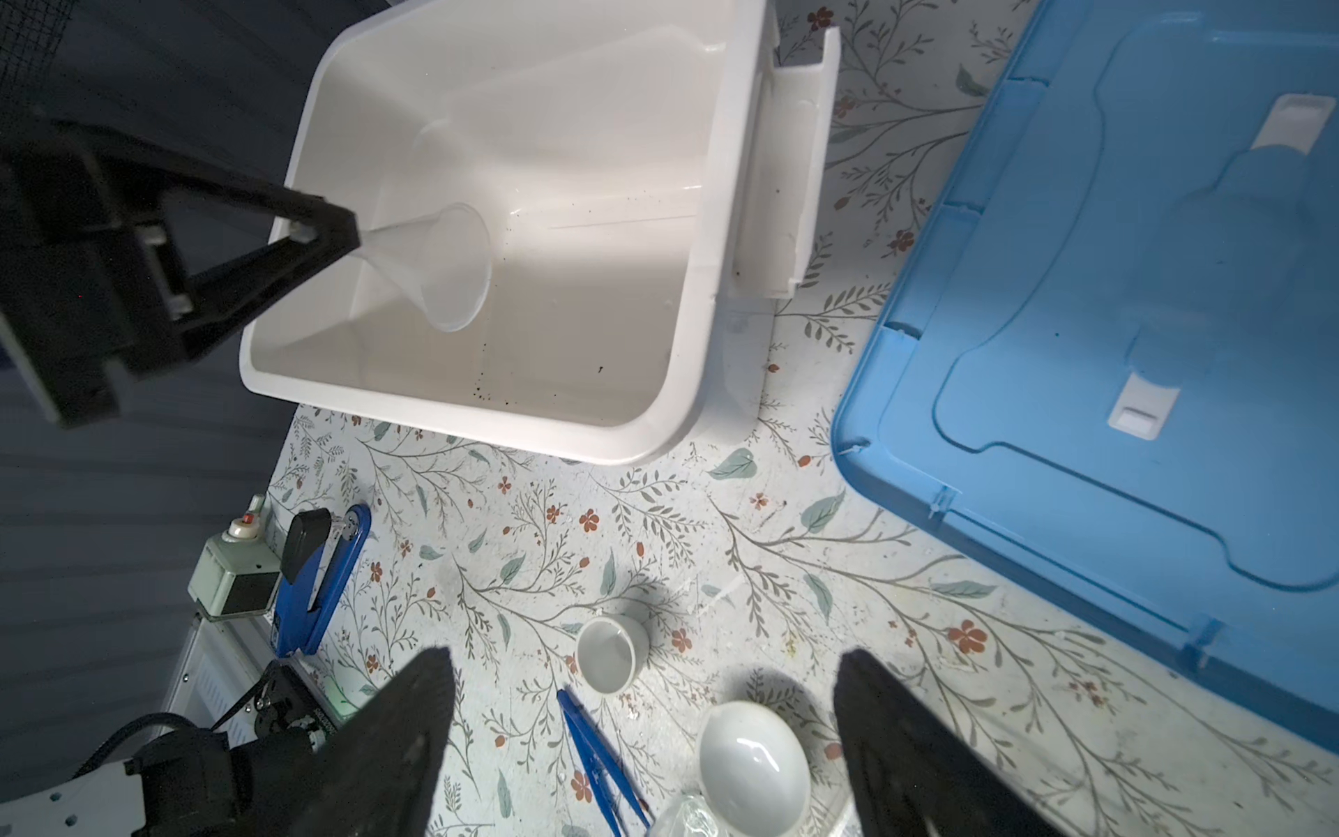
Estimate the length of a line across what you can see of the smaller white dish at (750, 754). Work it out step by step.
Physical size ≈ 6.3 cm
Opposite edges: (699, 768), (807, 768)
Size in the image = 807 - 699 = 108 px
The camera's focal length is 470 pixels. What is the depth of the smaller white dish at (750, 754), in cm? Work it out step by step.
Distance from the camera = focal length × physical size / size in the image = 470 × 6.3 / 108 = 27.4 cm
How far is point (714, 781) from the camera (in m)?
0.273
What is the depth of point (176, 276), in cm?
15.5
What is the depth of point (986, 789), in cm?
5.9
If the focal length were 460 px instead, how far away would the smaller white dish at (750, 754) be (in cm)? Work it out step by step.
Distance from the camera = focal length × physical size / size in the image = 460 × 6.3 / 108 = 26.8 cm
